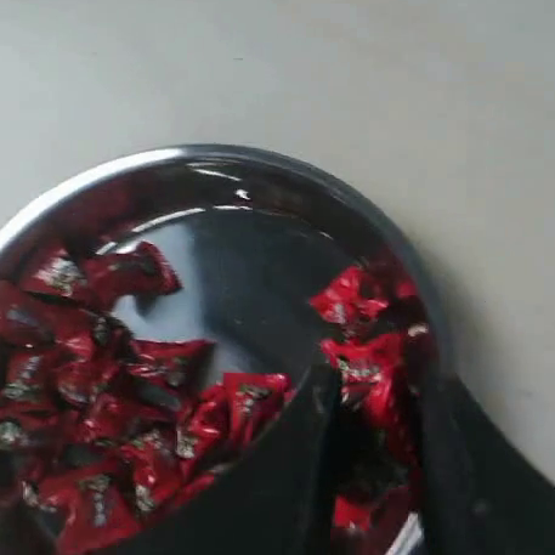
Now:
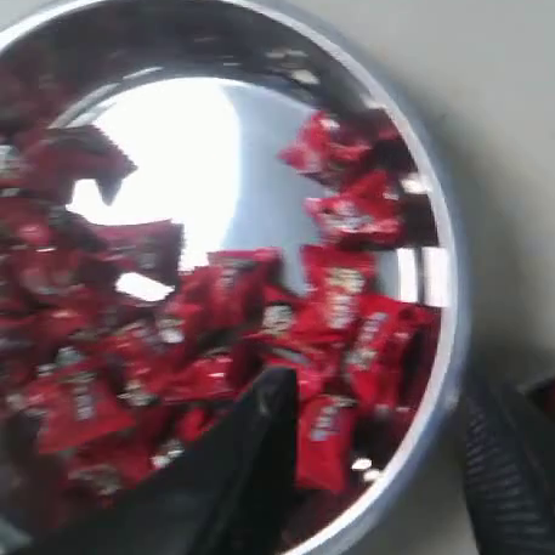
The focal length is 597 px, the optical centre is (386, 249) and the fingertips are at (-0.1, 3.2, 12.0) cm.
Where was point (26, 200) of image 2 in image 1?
[75, 311]
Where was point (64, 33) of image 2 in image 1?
[142, 175]
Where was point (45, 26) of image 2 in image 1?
[128, 171]
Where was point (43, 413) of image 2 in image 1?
[60, 515]
